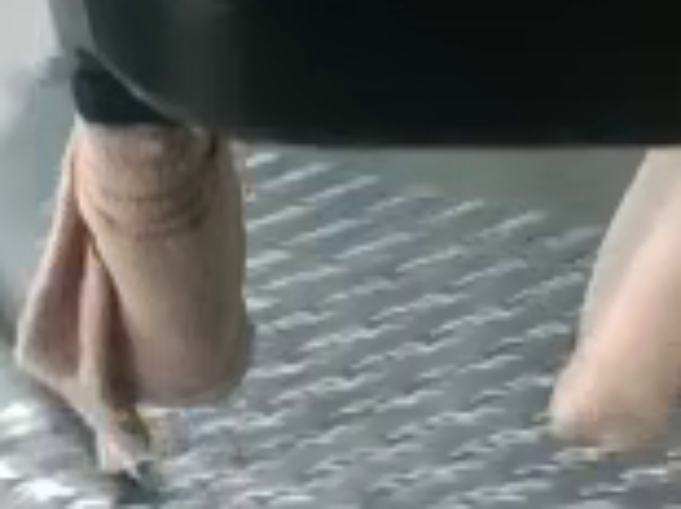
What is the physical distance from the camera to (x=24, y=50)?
1.798ft

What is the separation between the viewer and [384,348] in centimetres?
42.4

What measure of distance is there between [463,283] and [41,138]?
0.583 ft

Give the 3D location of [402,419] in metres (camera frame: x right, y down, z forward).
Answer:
(0.019, 0.051, 0.408)

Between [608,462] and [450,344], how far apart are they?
6.4cm

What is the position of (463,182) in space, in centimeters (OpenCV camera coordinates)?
(4.2, -2.5, 45.9)

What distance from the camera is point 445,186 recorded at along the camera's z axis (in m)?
0.460

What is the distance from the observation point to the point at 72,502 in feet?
1.348

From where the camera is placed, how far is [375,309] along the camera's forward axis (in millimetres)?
434

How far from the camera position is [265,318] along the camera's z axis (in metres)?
0.439

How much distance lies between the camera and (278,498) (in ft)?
1.310

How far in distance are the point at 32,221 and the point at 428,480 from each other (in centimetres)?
18.1

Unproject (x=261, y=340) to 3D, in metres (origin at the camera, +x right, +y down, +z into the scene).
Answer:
(-0.026, 0.028, 0.435)

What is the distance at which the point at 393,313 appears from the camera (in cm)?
43.2

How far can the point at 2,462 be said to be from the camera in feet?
1.389
